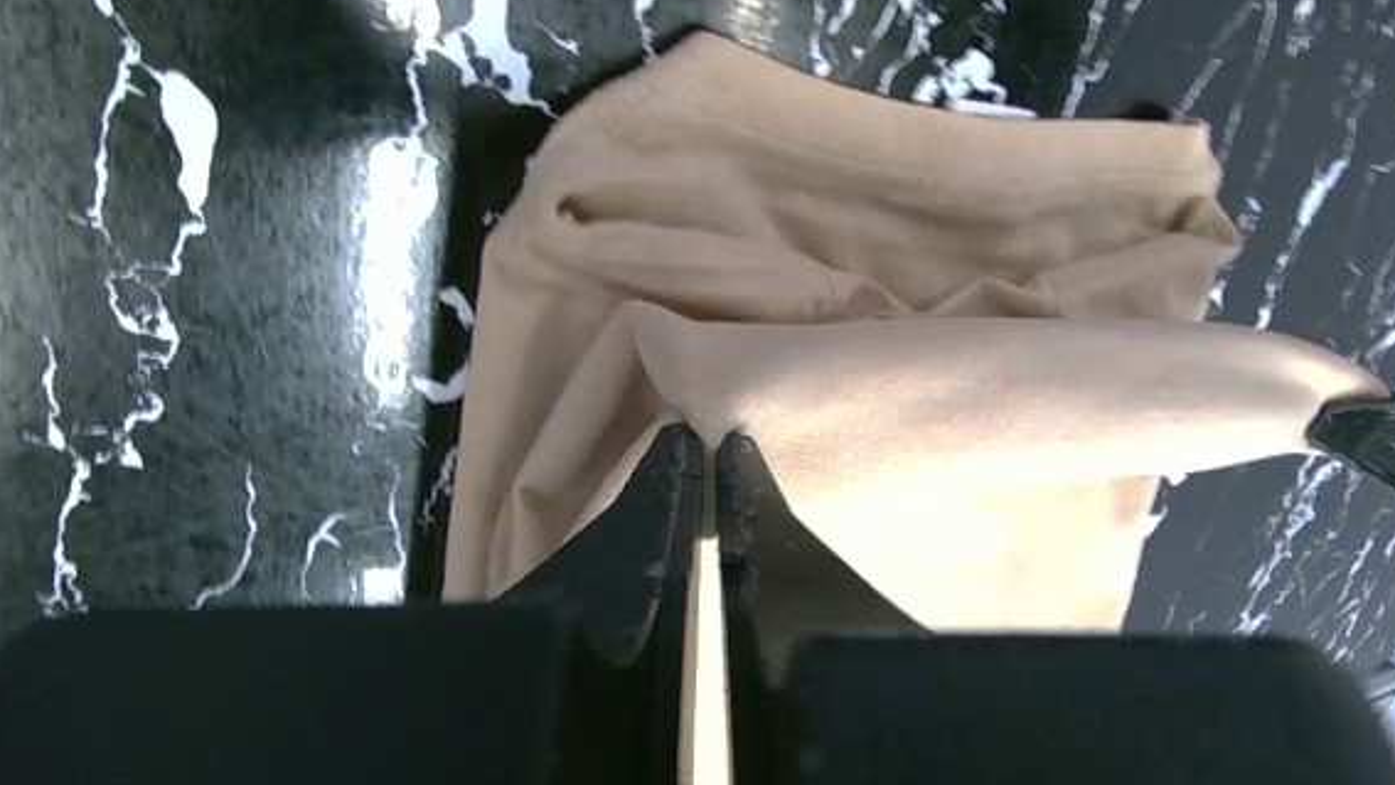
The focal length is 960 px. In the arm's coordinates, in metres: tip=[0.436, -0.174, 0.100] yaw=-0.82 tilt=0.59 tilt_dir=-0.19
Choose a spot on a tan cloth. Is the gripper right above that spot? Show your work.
Tan cloth: at (980, 291)
Spot straight below the gripper: (649, 375)
Error right in the picture ≈ 0.128 m
Error up in the picture ≈ -0.040 m, after correcting for the viewing angle (in raw pixels, the point is above the landing spot)
Picture right, in the arm's axes = (cos(yaw), sin(yaw)) = (cos(-0.82), sin(-0.82)) = (0.682, -0.731)
Picture up, in the arm's axes = (-sin(yaw), cos(yaw)) = (0.731, 0.682)
Move = error right × picture right + error up × picture up = 0.128 × (0.682, -0.731) + (-0.040) × (0.731, 0.682) = (0.058, -0.121) m
Target = tip + move = (0.436, -0.174) + (0.058, -0.121) = (0.494, -0.295) m
Length of the move = √(0.058² + (-0.121)²) = 0.134 m
Lined up (within 0.02 m)? 0.134 ≥ 0.02, so no
